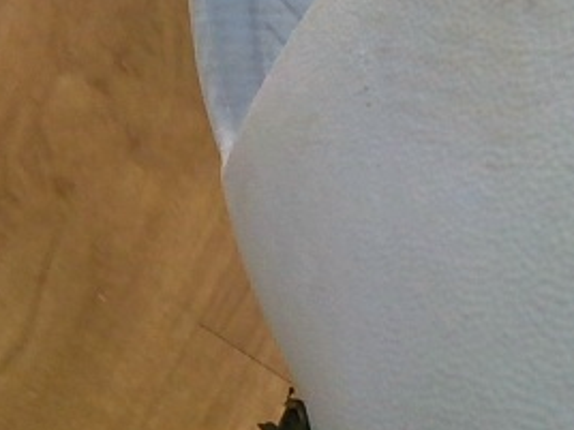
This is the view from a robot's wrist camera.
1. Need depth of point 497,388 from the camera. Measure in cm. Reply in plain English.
Looks like 6.3 centimetres.
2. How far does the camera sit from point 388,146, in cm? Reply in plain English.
Its depth is about 7.0 centimetres.
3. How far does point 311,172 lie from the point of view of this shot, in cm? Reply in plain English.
Looks like 7.7 centimetres.
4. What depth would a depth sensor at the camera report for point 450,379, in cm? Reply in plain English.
6.6 centimetres from the camera.
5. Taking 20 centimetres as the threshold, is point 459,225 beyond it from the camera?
No
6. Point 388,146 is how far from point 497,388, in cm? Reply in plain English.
It comes to 2.1 centimetres.
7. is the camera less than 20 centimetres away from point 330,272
Yes
